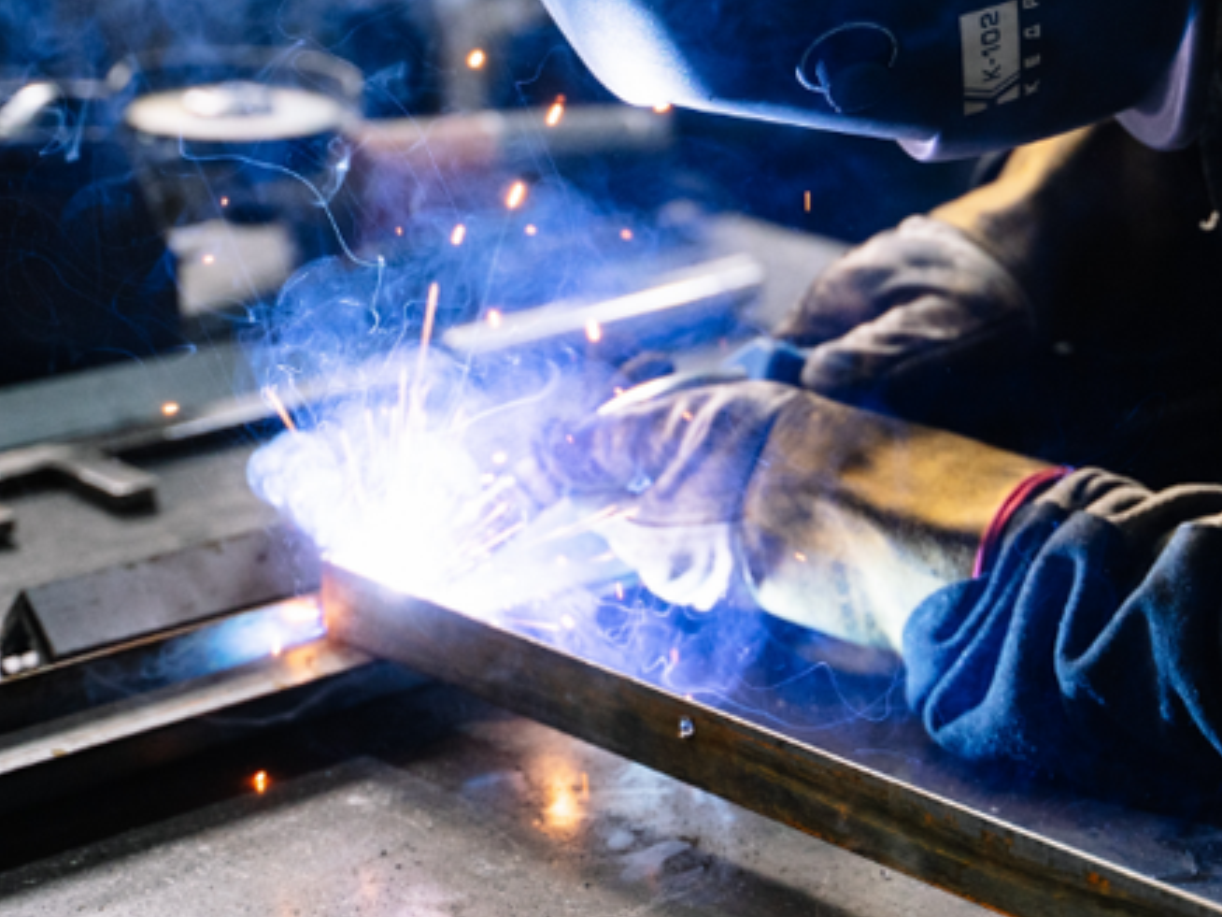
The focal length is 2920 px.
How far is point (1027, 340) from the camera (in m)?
1.429
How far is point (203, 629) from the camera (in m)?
1.216
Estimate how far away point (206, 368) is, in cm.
163.4
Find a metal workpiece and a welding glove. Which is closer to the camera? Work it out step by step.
Metal workpiece: pixel (920, 828), depth ≈ 102.5 cm
Welding glove: pixel (791, 500), depth ≈ 118.9 cm
Depths: 102.5 < 118.9
Closer to the camera: metal workpiece
